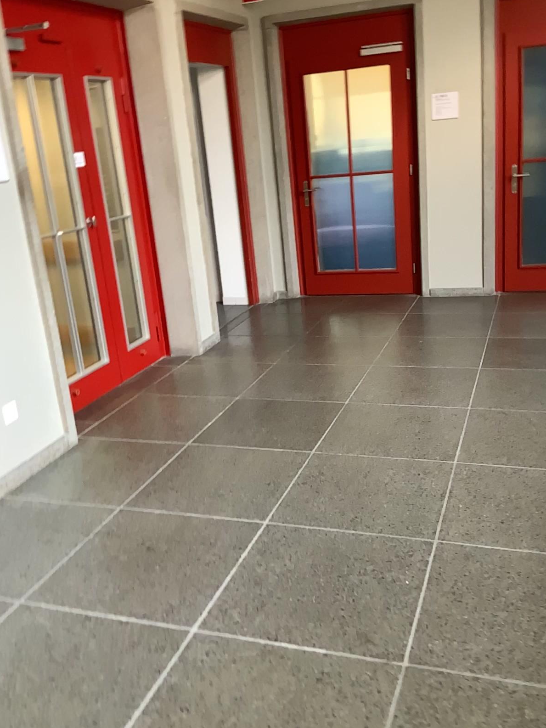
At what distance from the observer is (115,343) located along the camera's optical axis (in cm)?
485

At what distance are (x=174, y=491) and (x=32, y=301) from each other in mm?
1215

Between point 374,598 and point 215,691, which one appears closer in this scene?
point 215,691

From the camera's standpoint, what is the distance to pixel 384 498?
313 centimetres

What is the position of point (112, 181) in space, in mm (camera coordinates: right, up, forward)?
(-1057, 1201, 4810)

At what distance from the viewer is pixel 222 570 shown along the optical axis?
2.72 meters

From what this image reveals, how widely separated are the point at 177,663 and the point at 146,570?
55 cm

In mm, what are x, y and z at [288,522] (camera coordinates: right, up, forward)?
(62, -648, 3013)

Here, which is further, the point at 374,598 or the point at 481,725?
the point at 374,598

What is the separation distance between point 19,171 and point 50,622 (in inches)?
84.5

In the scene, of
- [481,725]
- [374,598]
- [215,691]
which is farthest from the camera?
[374,598]

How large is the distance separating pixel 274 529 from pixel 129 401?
6.09 feet

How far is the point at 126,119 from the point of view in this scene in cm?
492

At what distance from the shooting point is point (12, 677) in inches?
90.2

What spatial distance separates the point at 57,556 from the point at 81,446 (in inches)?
43.3

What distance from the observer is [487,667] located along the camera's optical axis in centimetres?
213

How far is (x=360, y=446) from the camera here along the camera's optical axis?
3.65 metres

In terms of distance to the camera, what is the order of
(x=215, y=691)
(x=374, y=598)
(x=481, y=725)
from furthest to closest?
(x=374, y=598) > (x=215, y=691) > (x=481, y=725)

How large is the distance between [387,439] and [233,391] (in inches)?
47.5

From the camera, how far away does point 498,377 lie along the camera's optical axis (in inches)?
173

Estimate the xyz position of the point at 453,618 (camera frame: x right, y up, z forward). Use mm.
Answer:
(574, -811, 2341)

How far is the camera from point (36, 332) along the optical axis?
3.73 m
